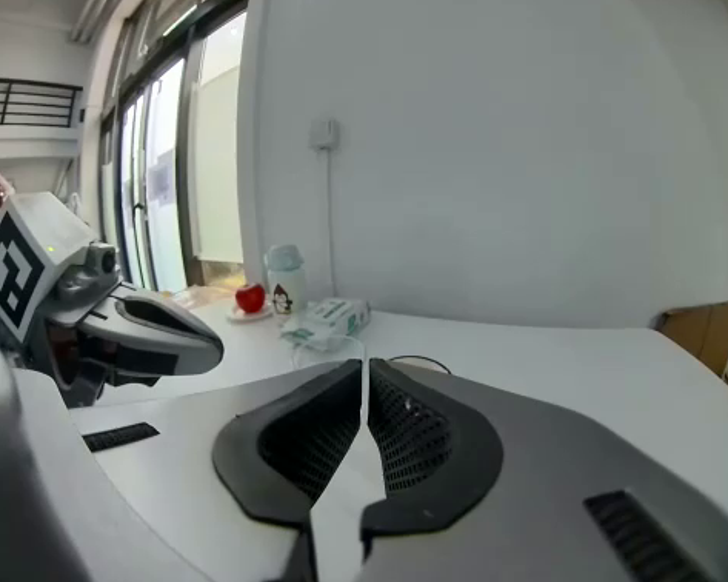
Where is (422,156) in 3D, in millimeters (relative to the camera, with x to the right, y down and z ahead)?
(157, -348, 534)

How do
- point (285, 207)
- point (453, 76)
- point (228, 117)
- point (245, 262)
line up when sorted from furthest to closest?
point (228, 117)
point (245, 262)
point (285, 207)
point (453, 76)

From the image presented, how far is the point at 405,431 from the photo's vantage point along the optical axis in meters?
0.09

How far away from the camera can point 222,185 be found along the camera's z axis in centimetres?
119.8

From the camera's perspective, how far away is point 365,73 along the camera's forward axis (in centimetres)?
49.2

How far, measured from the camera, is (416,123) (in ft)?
1.67

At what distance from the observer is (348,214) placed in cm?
65.7

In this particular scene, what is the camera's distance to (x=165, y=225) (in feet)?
4.92

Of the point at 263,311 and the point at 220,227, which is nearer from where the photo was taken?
the point at 263,311

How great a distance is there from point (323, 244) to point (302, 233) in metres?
0.09

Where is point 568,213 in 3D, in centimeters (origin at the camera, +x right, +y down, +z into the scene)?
(52.3, -17.5, 45.7)

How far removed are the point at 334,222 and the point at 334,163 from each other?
0.18m

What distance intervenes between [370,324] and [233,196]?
119.0 centimetres

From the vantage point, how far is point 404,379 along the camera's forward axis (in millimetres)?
97

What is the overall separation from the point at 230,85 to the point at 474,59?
1.44 m

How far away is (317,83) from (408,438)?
850mm

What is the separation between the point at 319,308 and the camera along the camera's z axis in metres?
0.49

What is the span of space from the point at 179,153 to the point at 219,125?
0.41 m

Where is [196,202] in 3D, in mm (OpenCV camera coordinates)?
(-1184, -578, 1338)

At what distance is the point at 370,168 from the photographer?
590 mm

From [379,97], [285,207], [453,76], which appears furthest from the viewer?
[285,207]

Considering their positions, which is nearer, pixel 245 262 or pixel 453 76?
pixel 453 76

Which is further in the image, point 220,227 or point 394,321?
point 220,227
